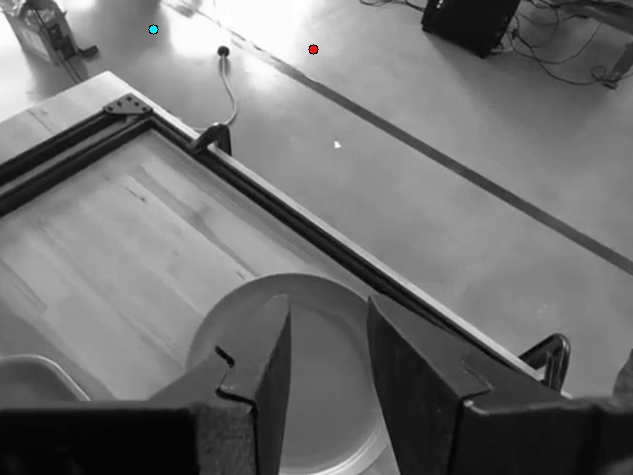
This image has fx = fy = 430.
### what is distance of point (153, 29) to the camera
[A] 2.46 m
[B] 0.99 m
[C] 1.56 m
[A] 2.46 m

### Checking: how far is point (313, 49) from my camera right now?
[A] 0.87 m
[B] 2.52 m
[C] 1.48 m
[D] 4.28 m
[B] 2.52 m

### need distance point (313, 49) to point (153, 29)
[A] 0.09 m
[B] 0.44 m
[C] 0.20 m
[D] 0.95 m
[D] 0.95 m

